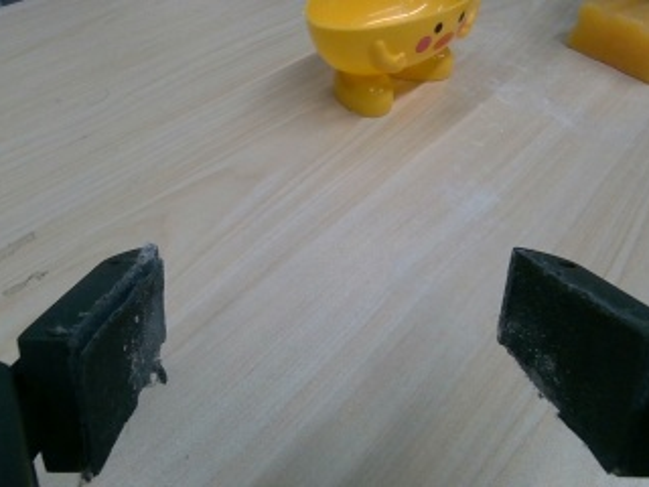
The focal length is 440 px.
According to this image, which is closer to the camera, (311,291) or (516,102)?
(311,291)

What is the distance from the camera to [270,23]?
36.4cm

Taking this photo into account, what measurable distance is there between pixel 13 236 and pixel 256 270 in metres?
0.126

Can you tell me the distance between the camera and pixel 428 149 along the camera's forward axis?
0.845ft

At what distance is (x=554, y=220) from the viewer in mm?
224

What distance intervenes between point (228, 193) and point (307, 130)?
2.71 inches

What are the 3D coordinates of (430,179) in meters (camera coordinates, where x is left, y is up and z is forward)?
(-0.057, 0.034, 0.241)

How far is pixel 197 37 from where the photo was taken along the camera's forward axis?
13.67 inches

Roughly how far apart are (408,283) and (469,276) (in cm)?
2.8

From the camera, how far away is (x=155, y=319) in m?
0.089

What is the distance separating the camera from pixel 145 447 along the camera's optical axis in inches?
5.87

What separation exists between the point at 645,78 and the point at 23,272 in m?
0.389

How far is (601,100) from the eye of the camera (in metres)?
0.292

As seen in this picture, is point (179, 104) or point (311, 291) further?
point (179, 104)

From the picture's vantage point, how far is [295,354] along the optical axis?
0.569 ft

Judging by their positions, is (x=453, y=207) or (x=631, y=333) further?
(x=453, y=207)

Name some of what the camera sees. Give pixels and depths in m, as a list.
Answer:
- toy [392,39]: 0.233 m

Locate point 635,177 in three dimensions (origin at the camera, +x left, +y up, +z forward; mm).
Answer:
(-165, 35, 245)
